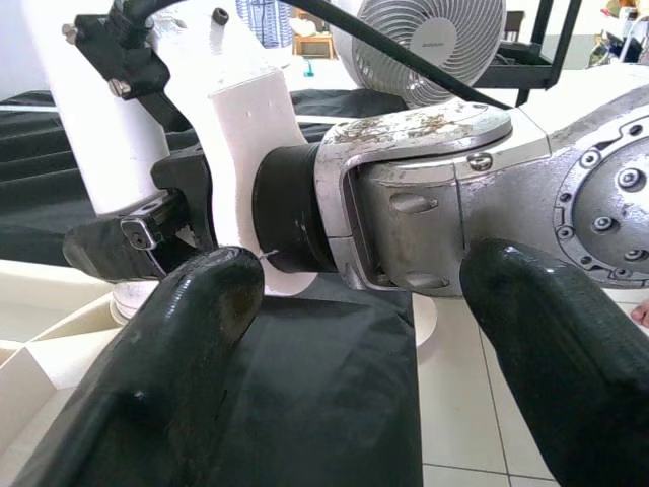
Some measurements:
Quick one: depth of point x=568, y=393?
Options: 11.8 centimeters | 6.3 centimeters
6.3 centimeters

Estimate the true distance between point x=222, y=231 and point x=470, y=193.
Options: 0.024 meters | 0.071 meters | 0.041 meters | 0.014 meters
0.071 meters

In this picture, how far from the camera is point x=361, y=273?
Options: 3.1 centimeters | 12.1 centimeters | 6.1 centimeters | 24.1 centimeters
12.1 centimeters

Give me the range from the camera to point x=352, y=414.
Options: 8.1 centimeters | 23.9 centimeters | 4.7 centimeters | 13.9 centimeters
23.9 centimeters

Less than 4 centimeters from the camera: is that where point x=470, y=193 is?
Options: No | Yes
No

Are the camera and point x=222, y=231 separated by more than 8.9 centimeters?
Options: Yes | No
Yes

